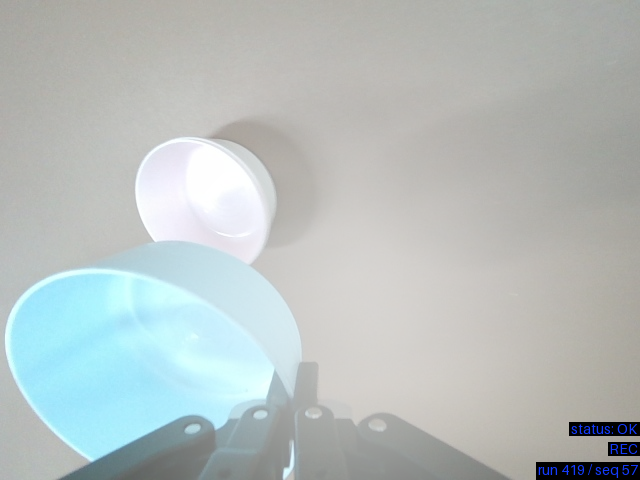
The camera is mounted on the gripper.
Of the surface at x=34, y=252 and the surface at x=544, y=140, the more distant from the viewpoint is the surface at x=34, y=252.
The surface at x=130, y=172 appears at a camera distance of 38.3cm.
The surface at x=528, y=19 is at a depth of 24.5cm.
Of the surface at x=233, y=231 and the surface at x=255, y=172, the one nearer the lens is the surface at x=255, y=172.
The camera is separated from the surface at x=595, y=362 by 33.3cm.
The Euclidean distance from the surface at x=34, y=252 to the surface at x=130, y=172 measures 20.8cm.
